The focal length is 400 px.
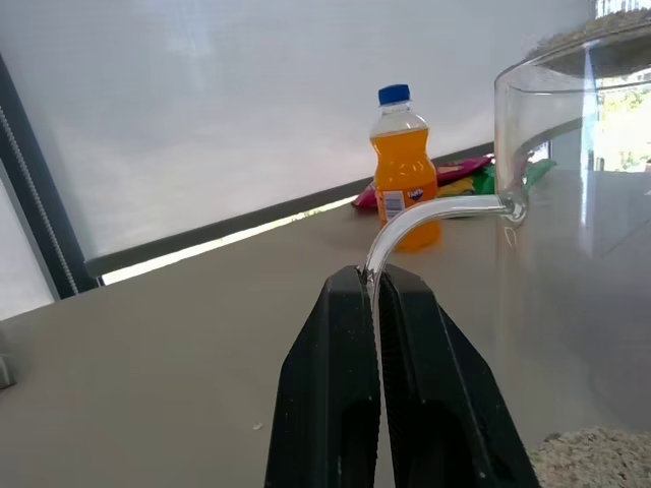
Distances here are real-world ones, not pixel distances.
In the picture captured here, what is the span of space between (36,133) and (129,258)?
0.710 feet

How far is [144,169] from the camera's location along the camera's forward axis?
0.632 m

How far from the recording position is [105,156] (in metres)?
0.602

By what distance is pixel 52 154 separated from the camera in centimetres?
57.0

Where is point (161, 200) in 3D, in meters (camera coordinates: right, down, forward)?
(-0.269, -0.076, 0.651)

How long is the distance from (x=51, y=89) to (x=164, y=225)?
9.59 inches

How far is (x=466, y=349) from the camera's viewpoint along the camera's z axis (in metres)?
0.068

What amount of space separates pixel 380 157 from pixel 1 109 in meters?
0.517

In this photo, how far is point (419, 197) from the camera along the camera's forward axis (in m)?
0.388

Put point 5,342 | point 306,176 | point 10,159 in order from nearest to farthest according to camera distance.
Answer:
point 5,342 < point 10,159 < point 306,176

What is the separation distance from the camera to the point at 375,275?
0.091 m

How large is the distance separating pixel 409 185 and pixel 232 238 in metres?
0.403

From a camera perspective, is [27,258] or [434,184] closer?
[434,184]

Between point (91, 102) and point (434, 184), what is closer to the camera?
point (434, 184)

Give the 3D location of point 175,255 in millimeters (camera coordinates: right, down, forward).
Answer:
(-251, 13, 665)

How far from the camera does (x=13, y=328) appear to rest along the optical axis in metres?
0.397

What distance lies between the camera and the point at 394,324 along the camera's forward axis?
2.91 inches

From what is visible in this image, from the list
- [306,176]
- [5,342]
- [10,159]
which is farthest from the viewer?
[306,176]

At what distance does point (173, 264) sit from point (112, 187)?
21.4 centimetres

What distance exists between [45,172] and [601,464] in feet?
2.242

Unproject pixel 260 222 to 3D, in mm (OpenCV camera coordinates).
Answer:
(-118, -46, 725)

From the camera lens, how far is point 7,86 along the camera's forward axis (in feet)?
1.756

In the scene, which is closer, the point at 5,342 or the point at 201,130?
the point at 5,342
